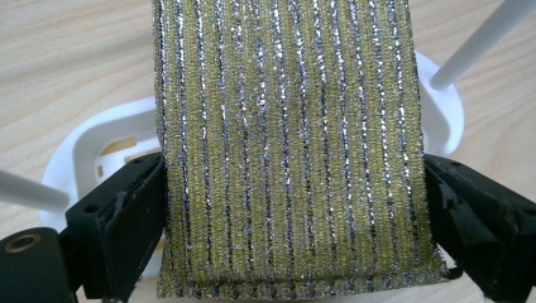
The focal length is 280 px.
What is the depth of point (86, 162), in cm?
10.7
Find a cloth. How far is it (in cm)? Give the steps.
Position in the image: (288, 110)
Opposite edges: (164, 150), (421, 146)
Span in the image = √((421 - 164)² + (150 - 146)²) = 257 px
Physical span ≈ 7.6 cm
Depth = focal length × physical span / span in the image = 280 × 7.6 / 257 = 8.3 cm
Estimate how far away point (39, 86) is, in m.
0.139
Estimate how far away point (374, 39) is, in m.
0.083
